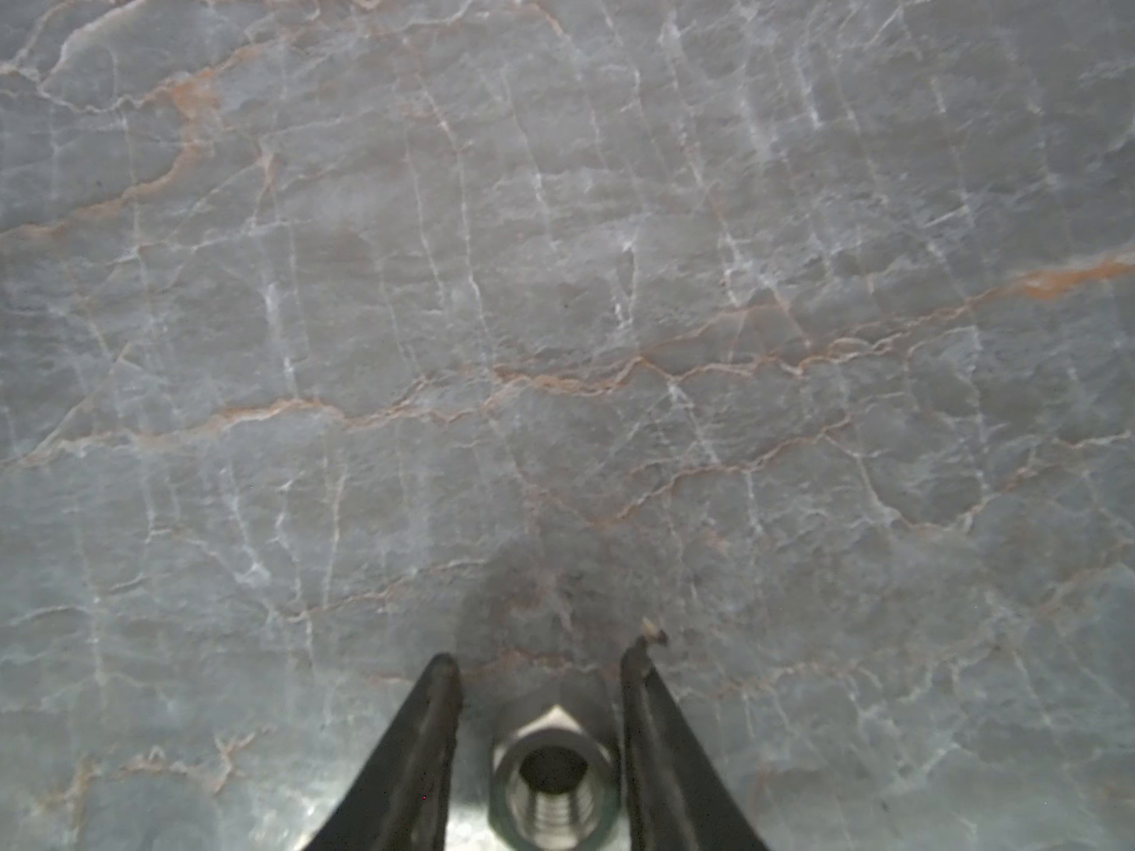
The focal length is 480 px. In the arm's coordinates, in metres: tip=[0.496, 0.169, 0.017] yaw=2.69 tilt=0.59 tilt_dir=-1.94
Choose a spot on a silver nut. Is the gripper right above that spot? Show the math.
Silver nut: pixel (554, 781)
Going straight down, the gripper lands at: (532, 684)
Gap right in the image ≈ 0.005 m
Gap up in the image ≈ -0.017 m
Image right, in the arm's axes = (cos(yaw), sin(yaw)) = (cos(2.69), sin(2.69)) = (-0.900, 0.436)
Image up, in the arm's axes = (-sin(yaw), cos(yaw)) = (-0.436, -0.900)
Move = gap right * image right + gap up * image up = 0.005 * (-0.900, 0.436) + (-0.017) * (-0.436, -0.900) = (0.003, 0.017) m
Target = tip + move = (0.496, 0.169) + (0.003, 0.017) = (0.499, 0.186) m
Distance to move = sqrt(0.003^2 + 0.017^2) = 0.017 m
Lined up (within 0.02 m)? 0.017 < 0.02, so yes
